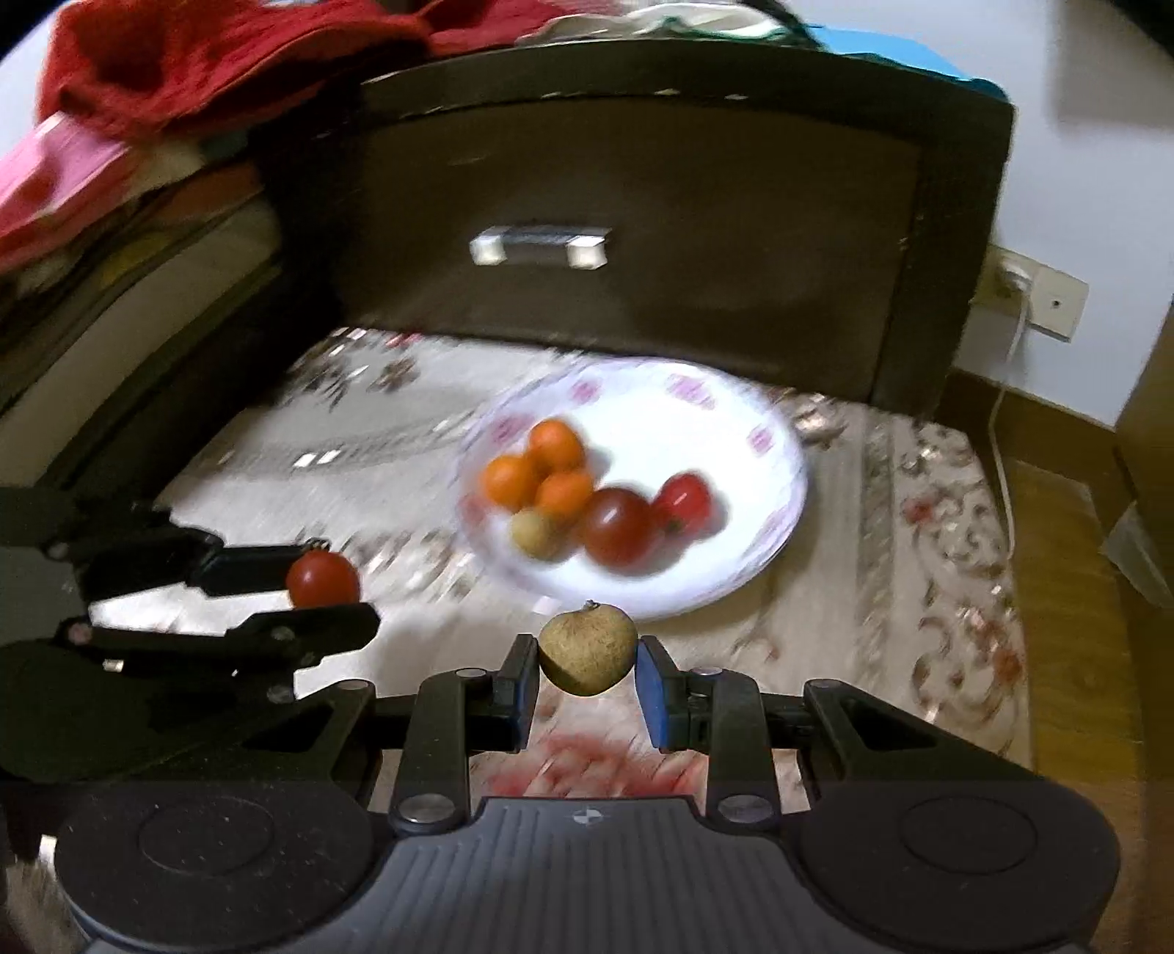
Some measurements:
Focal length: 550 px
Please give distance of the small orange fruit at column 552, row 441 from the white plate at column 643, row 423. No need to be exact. 3 in.
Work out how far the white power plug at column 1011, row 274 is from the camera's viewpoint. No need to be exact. 19 in.
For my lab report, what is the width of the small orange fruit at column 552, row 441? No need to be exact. 1 in.
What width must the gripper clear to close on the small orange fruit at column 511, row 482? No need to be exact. 1 in.
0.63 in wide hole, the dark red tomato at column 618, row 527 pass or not No.
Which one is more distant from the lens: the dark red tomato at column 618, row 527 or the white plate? The white plate.
